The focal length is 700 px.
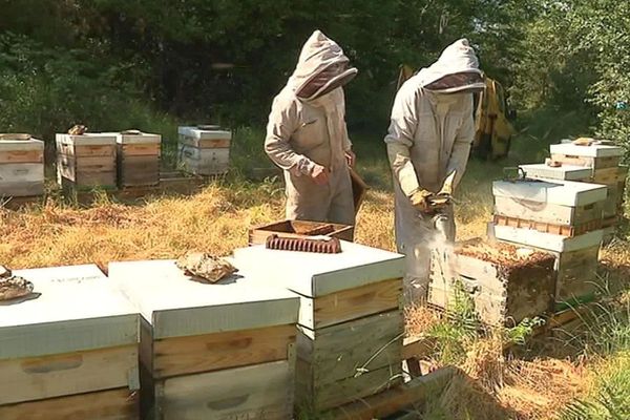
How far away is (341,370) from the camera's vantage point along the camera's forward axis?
2.43m

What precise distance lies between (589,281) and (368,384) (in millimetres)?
2156

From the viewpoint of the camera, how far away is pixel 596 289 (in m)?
4.34

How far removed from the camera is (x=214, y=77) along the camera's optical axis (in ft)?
40.3

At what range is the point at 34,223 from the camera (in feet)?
19.0

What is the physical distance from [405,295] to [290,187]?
0.94 m

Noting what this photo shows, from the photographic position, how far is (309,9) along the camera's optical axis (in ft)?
38.4

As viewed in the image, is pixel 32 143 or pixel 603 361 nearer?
pixel 603 361

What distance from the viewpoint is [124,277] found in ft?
7.32

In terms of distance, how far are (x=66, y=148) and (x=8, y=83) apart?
258 cm

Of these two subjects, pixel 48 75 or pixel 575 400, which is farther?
pixel 48 75

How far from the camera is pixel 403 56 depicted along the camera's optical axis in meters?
13.0

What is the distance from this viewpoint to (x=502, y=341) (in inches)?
137

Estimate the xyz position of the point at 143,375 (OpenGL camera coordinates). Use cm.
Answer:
(-51, -50, -211)

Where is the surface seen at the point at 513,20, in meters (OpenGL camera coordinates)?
(4.59, 4.37, -16.20)

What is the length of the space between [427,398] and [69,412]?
1.50 m

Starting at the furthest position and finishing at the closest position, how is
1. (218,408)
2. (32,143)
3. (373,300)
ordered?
(32,143) → (373,300) → (218,408)

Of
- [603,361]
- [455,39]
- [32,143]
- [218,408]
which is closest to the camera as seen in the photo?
[218,408]

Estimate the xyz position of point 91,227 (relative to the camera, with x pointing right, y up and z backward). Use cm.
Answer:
(-188, -15, -593)

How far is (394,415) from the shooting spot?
2697mm

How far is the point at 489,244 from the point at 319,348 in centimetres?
195

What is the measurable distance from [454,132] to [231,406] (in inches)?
98.6

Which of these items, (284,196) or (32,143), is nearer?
(32,143)
